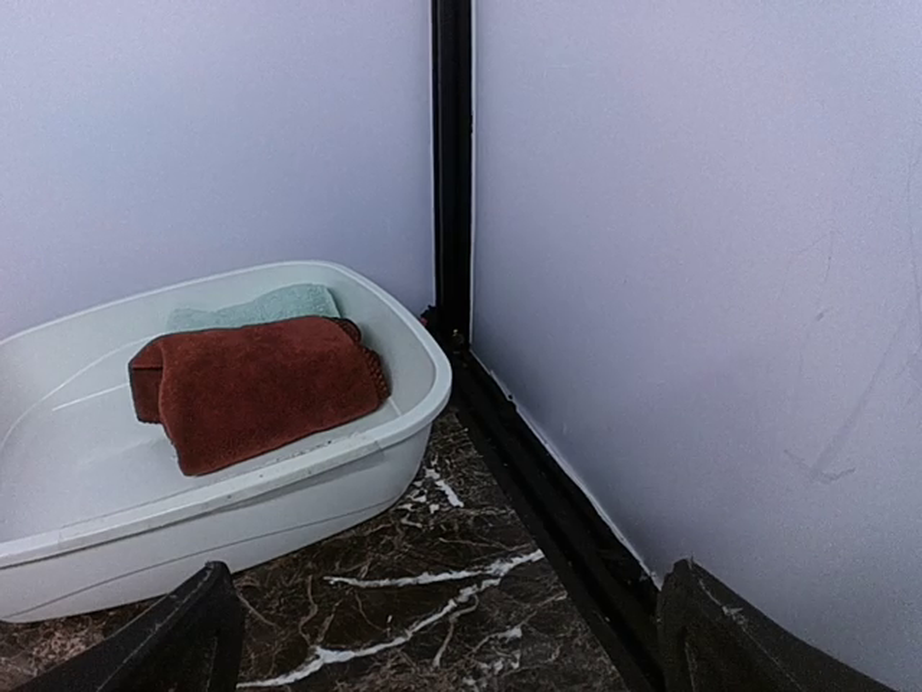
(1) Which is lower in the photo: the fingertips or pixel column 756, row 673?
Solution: pixel column 756, row 673
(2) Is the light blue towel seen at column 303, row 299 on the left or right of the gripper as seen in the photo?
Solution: left
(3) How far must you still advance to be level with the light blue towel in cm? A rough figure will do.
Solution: ~31 centimeters
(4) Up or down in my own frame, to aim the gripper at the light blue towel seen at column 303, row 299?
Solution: down
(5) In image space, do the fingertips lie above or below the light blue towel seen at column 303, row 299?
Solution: below
